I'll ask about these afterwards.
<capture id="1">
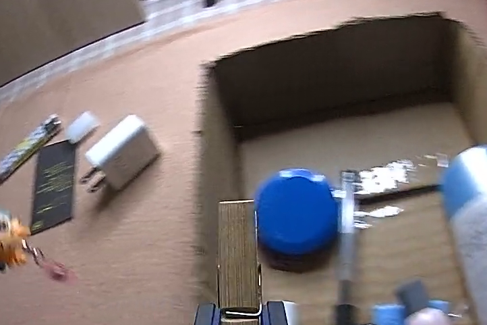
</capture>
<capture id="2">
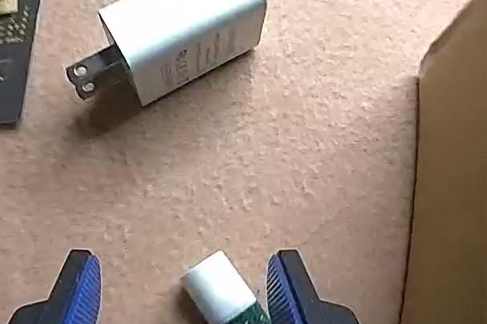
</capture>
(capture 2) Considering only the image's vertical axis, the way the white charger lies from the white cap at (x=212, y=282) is up.
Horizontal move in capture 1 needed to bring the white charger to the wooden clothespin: right.
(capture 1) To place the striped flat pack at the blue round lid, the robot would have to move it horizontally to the right in the image.
